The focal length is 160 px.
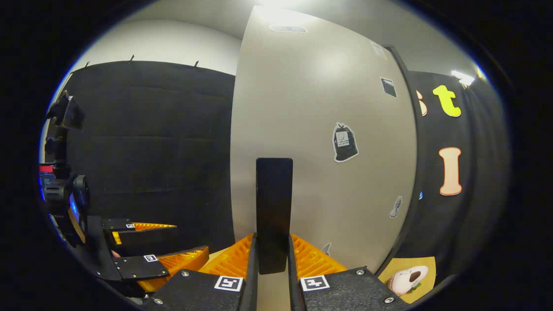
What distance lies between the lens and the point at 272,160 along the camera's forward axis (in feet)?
0.403

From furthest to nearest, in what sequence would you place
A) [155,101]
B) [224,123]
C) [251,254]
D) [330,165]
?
[224,123] > [155,101] > [330,165] > [251,254]

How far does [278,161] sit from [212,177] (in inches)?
28.97

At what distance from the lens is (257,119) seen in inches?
6.02

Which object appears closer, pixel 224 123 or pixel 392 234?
pixel 392 234

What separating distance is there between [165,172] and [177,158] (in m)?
0.103

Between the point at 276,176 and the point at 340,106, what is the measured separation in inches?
4.82

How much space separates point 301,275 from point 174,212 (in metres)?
0.785

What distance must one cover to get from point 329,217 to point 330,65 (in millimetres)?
218

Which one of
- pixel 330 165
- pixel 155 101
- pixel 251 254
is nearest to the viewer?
pixel 251 254

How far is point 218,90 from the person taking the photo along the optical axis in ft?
2.774

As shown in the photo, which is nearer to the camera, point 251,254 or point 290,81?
point 251,254

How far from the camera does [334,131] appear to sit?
16.2cm

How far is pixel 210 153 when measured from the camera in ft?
2.548

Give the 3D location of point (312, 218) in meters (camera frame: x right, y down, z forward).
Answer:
(0.040, 0.076, 0.152)

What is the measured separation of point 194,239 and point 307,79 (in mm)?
896

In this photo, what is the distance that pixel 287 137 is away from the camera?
0.509 feet

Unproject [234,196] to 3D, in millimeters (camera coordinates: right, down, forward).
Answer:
(-39, 43, 137)

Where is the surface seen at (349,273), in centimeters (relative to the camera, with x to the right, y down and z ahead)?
(4.1, 7.1, 5.3)

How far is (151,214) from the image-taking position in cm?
51.7

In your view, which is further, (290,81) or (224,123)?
(224,123)

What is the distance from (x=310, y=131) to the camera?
15.9 cm

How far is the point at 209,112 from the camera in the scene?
0.798 m
